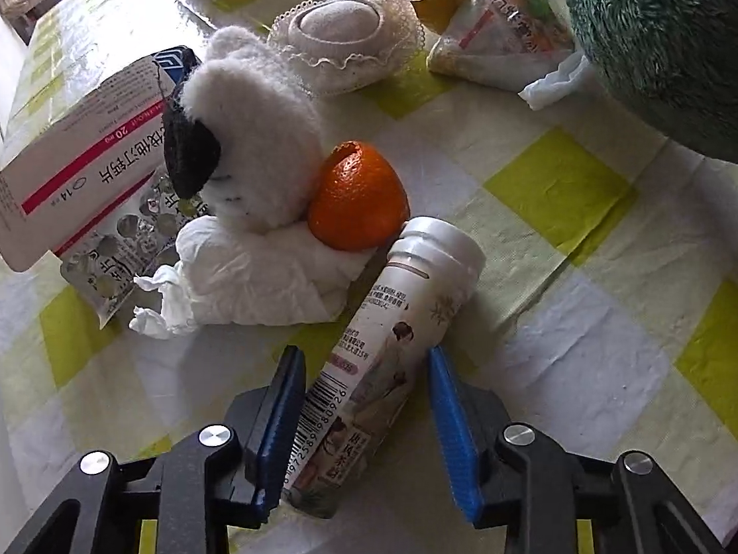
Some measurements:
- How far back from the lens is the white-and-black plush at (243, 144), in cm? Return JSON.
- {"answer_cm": 11.9}
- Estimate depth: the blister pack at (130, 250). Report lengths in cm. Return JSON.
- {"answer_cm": 17.6}
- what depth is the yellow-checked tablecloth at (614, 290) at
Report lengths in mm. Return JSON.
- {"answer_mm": 140}
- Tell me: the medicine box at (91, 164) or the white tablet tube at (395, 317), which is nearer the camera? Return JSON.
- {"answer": "white tablet tube"}
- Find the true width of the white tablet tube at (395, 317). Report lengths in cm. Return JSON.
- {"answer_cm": 2.8}
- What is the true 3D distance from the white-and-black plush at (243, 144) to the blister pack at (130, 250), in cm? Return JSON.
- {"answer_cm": 10.0}
